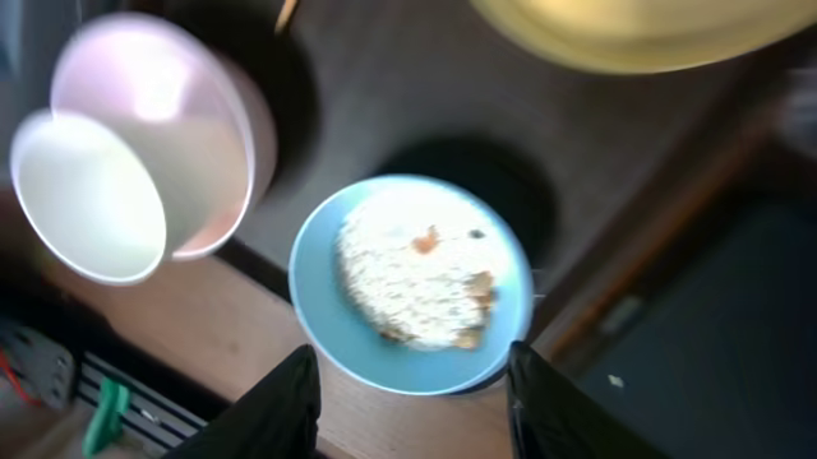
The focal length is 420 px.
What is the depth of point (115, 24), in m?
0.191
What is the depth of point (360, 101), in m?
0.225
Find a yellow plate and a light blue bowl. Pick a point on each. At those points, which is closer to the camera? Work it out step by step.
Yellow plate: pixel (603, 36), depth ≈ 18.7 cm
Light blue bowl: pixel (404, 370), depth ≈ 23.9 cm
Comparison: 18.7 < 23.9
Closer to the camera: yellow plate
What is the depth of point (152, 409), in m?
0.320
